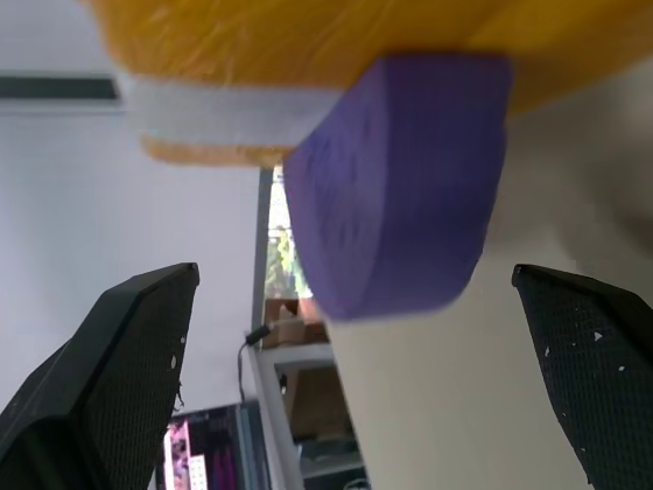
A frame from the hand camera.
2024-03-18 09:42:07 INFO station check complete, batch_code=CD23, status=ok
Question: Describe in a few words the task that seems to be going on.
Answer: Picking or placing a purple block

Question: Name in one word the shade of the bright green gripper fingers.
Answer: Black

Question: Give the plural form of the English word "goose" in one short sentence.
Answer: The plural of "goose" is "geese".

Question: Please tell me the depth of pixel (117, 482) as seen from the camera.
Answer: 6.3 centimeters.

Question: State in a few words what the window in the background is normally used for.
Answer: Letting in daylight

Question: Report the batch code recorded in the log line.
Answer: The batch code is CD23.

